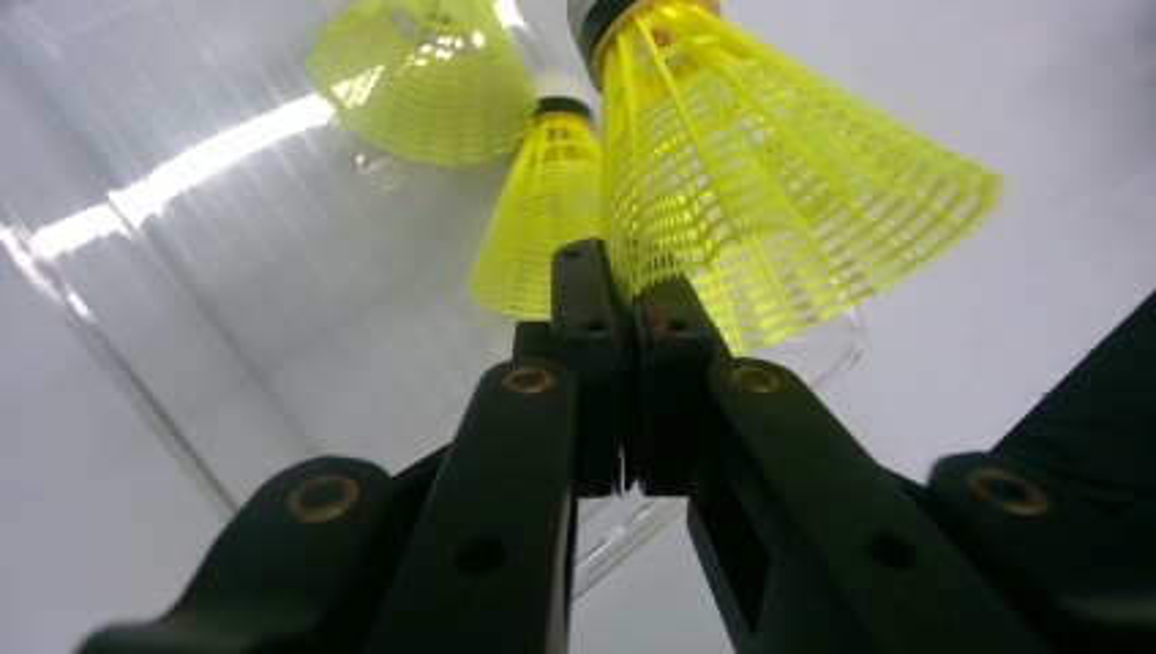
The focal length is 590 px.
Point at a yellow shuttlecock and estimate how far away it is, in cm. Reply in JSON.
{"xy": [415, 66], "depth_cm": 19.7}
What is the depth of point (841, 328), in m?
0.256
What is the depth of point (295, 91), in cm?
20.0
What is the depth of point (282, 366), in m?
0.196
